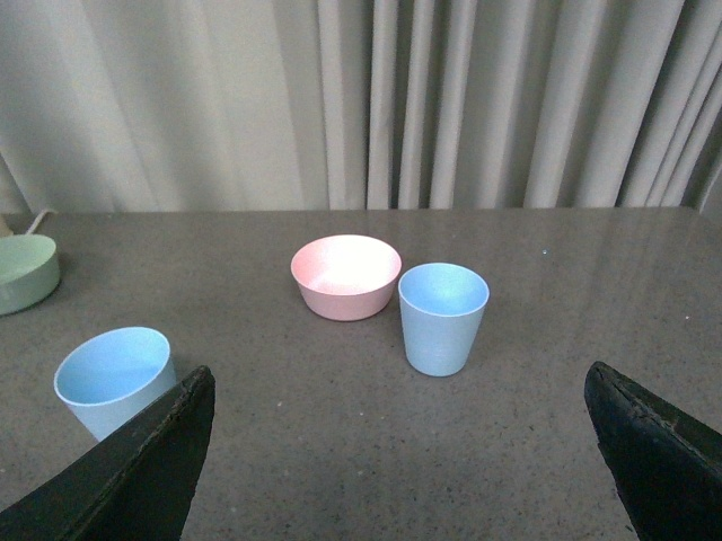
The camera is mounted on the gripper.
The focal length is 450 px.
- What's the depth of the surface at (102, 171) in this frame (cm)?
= 70.7
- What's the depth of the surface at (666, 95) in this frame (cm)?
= 60.1
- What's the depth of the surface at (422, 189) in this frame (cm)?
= 70.9
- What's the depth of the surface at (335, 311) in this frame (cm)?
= 46.8
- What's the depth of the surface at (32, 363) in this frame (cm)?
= 43.3
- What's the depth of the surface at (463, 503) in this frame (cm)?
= 31.4
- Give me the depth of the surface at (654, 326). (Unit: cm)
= 47.4
